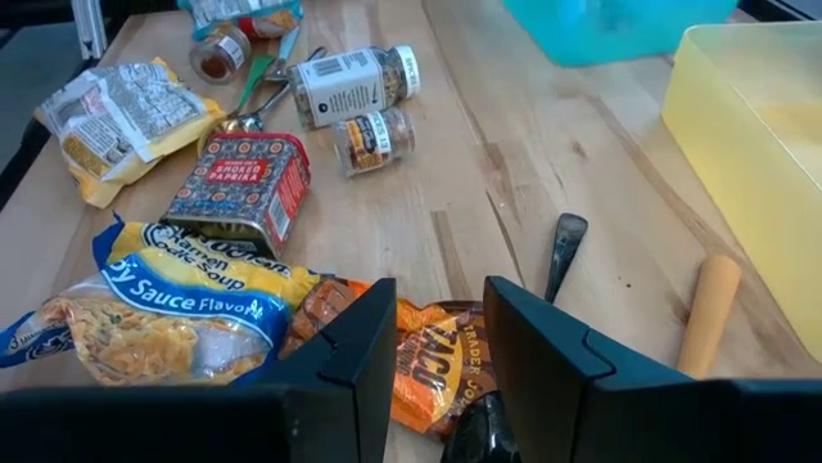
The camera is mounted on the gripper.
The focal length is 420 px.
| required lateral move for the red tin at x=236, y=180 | left |
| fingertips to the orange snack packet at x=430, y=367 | 11.4 centimetres |
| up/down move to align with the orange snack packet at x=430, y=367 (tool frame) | 8.3 centimetres down |
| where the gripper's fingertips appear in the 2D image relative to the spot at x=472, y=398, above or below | above |
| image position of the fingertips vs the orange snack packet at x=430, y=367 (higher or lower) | higher |
